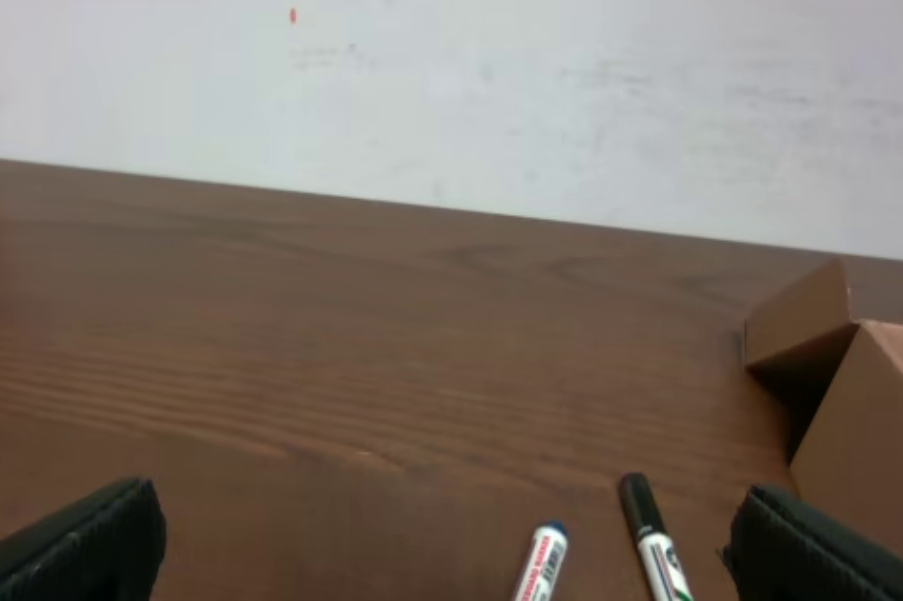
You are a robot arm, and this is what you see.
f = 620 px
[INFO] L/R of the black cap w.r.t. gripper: right
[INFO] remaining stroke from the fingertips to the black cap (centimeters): 14.4
